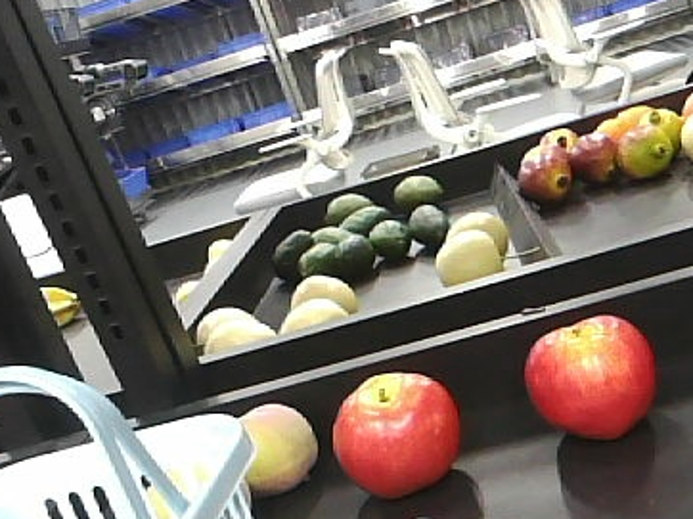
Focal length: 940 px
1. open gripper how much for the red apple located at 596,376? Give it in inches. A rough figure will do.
4
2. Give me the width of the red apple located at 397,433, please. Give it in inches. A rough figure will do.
4
